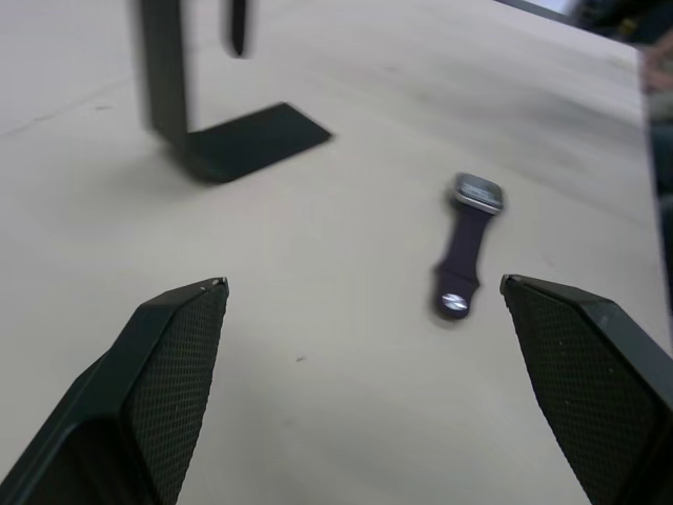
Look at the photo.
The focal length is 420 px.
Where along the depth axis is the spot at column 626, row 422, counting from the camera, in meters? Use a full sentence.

From where the picture was taken, the spot at column 626, row 422 is about 0.062 m away.

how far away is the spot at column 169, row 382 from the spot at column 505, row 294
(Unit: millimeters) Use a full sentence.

A straight line from the spot at column 505, row 294 to the spot at column 169, row 382 would be 79 mm long.

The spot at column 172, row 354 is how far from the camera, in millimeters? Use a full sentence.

The estimated depth of the spot at column 172, row 354 from the camera is 70 mm.

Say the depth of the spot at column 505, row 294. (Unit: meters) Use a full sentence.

In this image, the depth of the spot at column 505, row 294 is roughly 0.103 m.

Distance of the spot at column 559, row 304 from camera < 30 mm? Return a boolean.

false

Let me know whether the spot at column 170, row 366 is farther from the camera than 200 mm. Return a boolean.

false

